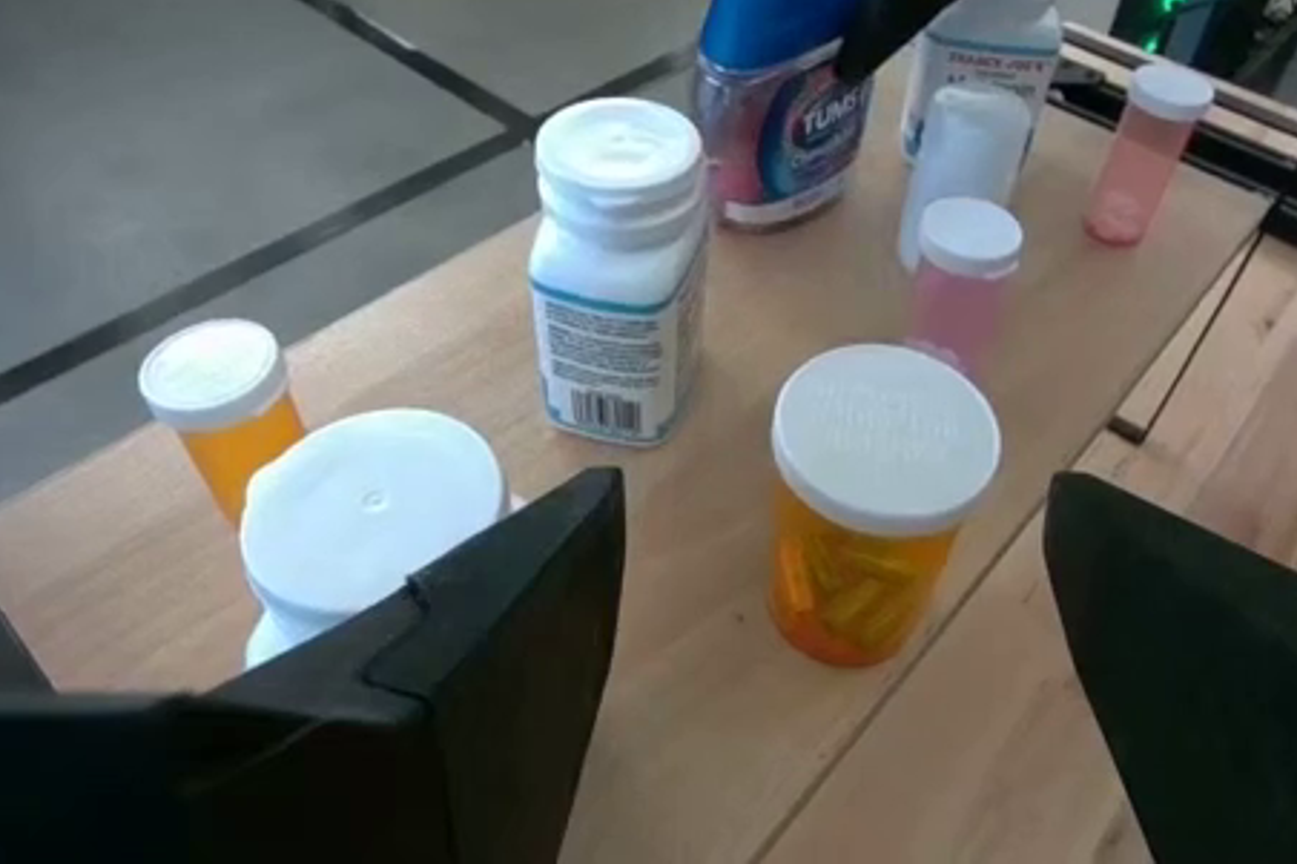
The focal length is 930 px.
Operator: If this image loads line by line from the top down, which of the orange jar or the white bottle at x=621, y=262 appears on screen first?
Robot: The white bottle.
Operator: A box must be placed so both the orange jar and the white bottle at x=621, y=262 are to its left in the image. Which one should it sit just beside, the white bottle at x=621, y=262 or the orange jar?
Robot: The orange jar.
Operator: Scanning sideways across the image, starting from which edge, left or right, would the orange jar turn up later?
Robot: Left.
